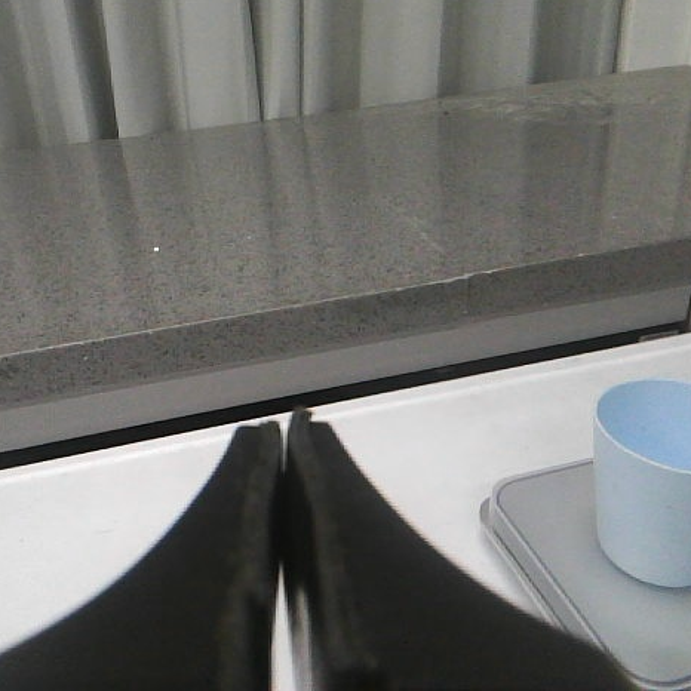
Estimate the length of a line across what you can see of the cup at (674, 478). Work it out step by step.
Real size ≈ 9.9 cm
Edges: (674, 381), (674, 586)
Size in the image = 586 - 381 = 205 px
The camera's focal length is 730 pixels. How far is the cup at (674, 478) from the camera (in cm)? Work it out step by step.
Distance = focal length · real size / size in the image = 730 · 9.9 / 205 = 35.3 cm
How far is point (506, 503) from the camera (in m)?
0.42
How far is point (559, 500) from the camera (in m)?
0.42
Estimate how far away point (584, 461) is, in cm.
44.7
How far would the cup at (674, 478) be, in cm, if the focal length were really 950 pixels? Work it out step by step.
Distance = focal length · real size / size in the image = 950 · 9.9 / 205 = 45.9 cm
